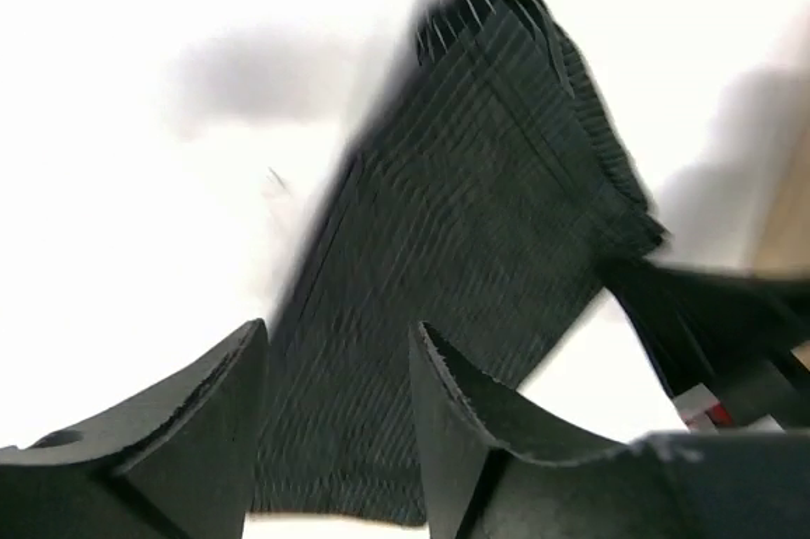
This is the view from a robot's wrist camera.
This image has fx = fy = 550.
side-to-side offset of the fabric at [481, 199] from fingertips
Use a full sentence.
The horizontal offset in the image from the tool tip to the fabric at [481, 199] is 6.0 cm to the right.
Please estimate how far the fabric at [481, 199] lies ahead of the gripper tips along its pointing axis. Use a full sentence.
Only counting the approach direction, the fabric at [481, 199] is forward of the fingertip plane by 10.5 cm.
